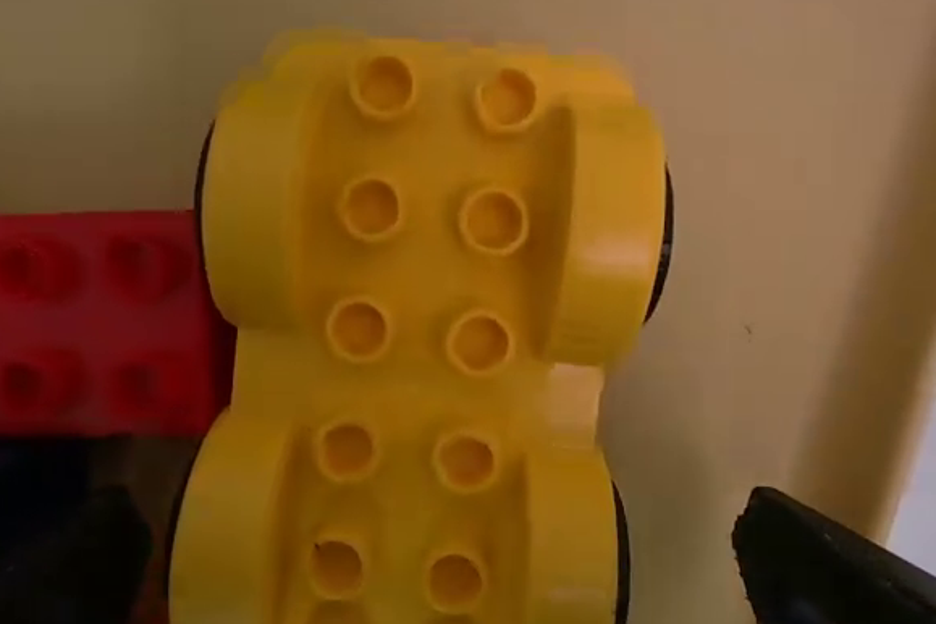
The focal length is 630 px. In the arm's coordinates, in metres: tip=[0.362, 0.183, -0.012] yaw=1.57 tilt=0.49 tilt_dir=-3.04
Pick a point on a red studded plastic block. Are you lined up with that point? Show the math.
Red studded plastic block: pixel (49, 325)
Where the gripper would land: (435, 522)
Offset right in the picture: about -0.052 m
Offset up in the picture: about 0.031 m
Picture right, in the arm's axes = (cos(yaw), sin(yaw)) = (cos(1.57), sin(1.57)) = (0.001, 1.000)
Picture up, in the arm's axes = (-sin(yaw), cos(yaw)) = (-1.000, 0.001)
Move = offset right * picture right + offset up * picture up = -0.052 * (0.001, 1.000) + 0.031 * (-1.000, 0.001) = (-0.031, -0.052) m
Target = tip + move = (0.362, 0.183) + (-0.031, -0.052) = (0.331, 0.131) m
Distance to move = sqrt((-0.031)^2 + (-0.052)^2) = 0.061 m
Lined up (within 0.02 m)? 0.061 >= 0.02, so no
